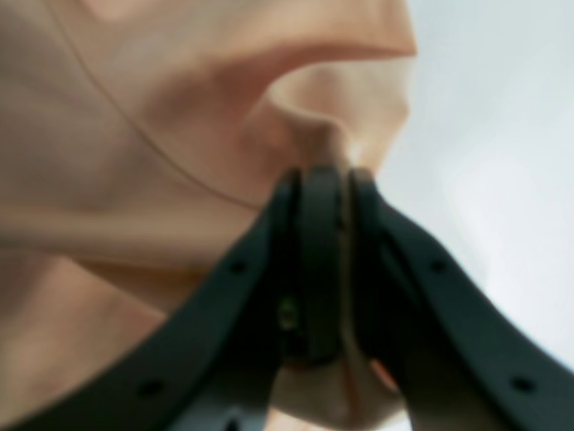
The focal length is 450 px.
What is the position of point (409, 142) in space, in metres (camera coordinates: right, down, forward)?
(0.056, -0.033, 0.202)

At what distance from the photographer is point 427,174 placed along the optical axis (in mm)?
206

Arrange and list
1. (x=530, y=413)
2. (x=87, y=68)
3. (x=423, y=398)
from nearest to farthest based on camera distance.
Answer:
(x=530, y=413) < (x=423, y=398) < (x=87, y=68)

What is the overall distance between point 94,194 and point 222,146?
4.3 centimetres

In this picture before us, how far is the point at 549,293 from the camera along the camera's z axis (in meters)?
0.225

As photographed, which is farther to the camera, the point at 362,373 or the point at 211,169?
the point at 211,169

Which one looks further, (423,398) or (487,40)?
(487,40)

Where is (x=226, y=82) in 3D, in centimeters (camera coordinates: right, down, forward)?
(-1.9, -4.3, 15.2)

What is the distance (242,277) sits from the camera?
8.3 centimetres

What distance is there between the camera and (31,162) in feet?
0.497

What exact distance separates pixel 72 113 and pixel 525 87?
0.189m

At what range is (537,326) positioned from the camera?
0.228 m

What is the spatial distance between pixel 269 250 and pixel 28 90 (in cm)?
10.5

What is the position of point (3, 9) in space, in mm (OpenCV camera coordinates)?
(-82, -60, 143)

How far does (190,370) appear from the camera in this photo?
6.2 centimetres

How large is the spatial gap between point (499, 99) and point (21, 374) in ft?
0.721

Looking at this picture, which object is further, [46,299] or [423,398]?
[46,299]

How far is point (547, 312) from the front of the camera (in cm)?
22.7

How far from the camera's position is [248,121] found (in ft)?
0.492

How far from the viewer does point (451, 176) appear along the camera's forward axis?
208 mm

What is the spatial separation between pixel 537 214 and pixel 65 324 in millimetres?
210

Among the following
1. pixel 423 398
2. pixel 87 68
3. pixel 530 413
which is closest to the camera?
pixel 530 413

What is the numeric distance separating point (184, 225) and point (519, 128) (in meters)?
0.161
